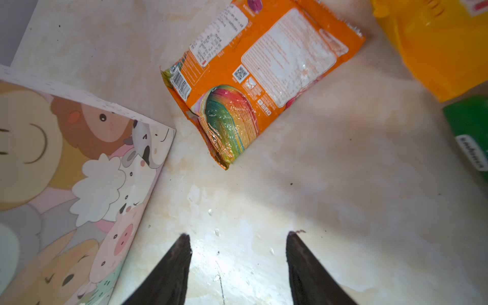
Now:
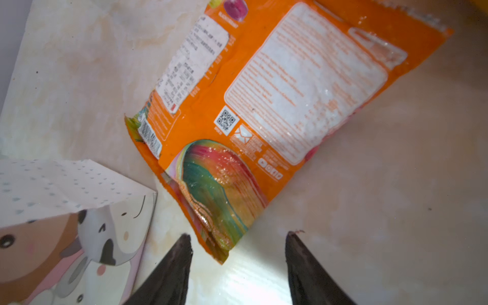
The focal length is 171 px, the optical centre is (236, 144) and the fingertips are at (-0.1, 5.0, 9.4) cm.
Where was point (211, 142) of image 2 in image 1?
[229, 87]
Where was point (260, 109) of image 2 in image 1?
[263, 68]
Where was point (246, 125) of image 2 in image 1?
[253, 78]
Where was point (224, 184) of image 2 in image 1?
[234, 115]
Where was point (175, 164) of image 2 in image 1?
[200, 101]
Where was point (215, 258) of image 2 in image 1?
[220, 165]
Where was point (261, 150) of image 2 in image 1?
[260, 94]
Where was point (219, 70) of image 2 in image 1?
[239, 42]
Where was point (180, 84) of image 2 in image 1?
[211, 47]
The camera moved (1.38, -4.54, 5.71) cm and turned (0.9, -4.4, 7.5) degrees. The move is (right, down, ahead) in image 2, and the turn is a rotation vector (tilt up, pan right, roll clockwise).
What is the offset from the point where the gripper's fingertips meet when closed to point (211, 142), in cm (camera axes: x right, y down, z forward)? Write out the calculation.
Same point in image 1: (229, 87)
Lens distortion: small, but non-square pixels can throw off triangulation
Depth ≈ 10.1 cm
Right of the camera = (x − centre x) × depth ÷ focal length = (211 − 236) × 10.1 ÷ 171 = -1.5 cm
Down from the camera = (y − centre y) × depth ÷ focal length = (142 − 144) × 10.1 ÷ 171 = -0.1 cm
From the fingertips = (right, down, depth) − fingertips = (-1.5, -0.1, 10.1) − (-0.1, 5.0, 9.4) = (-1.4, -5.1, 0.7) cm
Is that point where the fingertips would close? no
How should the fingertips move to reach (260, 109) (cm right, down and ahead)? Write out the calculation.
Same point in image 1: (263, 68)
Lens distortion: small, but non-square pixels can throw off triangulation
Depth ≈ 9.2 cm
Right of the camera = (x − centre x) × depth ÷ focal length = (260 − 236) × 9.2 ÷ 171 = 1.3 cm
Down from the camera = (y − centre y) × depth ÷ focal length = (109 − 144) × 9.2 ÷ 171 = -1.9 cm
From the fingertips = (right, down, depth) − fingertips = (1.3, -1.9, 9.2) − (-0.1, 5.0, 9.4) = (1.4, -6.9, -0.2) cm
Is that point where the fingertips would close? no
